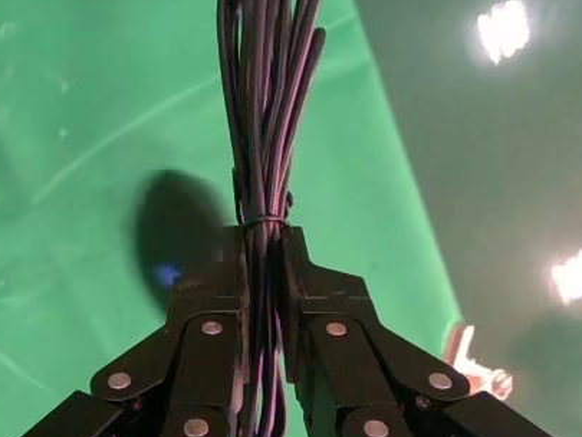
how far is it the spot at pixel 523,97 to the spot at pixel 496,168
Give it in cm.
Answer:
6 centimeters
Give the depth of the spot at pixel 26,35 relative to the camera. Give it in cm.
Answer:
32 centimeters
Which one is deeper in the image, the spot at pixel 393,367 or the spot at pixel 496,168?
Answer:
the spot at pixel 496,168
Estimate depth: the spot at pixel 523,97. Give it in cm.
Answer:
49 centimeters
